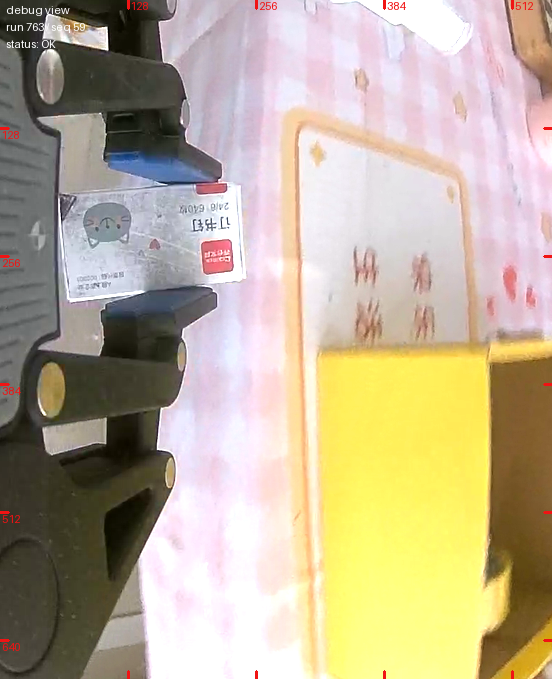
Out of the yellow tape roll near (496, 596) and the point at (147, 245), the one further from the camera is the yellow tape roll near (496, 596).
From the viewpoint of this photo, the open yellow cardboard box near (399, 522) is 28.3 cm away.
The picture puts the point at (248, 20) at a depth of 32.5 cm.
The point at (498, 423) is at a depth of 46.1 cm.
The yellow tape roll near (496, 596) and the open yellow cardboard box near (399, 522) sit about 12.0 cm from each other.
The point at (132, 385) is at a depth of 8.4 cm.
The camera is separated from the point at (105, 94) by 6.7 cm.
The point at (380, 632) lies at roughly 29.3 cm from the camera.
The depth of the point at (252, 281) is 31.0 cm.
